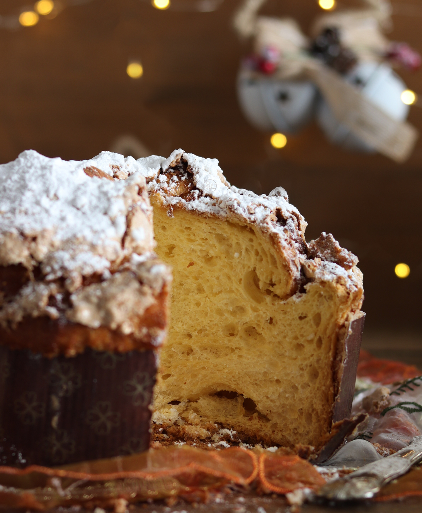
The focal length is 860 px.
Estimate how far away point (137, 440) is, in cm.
26.9
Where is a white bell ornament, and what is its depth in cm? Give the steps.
Pixel: (374, 92)
Opposite edges: (329, 139), (394, 73)
Size in pixels = sqrt((394 - 329)^2 + (139 - 73)^2) = 93 px
Actual size ≈ 5.5 cm
Depth = focal length * actual size / size in pixels = 860 * 5.5 / 93 = 50.9 cm
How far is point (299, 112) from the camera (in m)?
0.53
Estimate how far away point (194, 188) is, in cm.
32.9
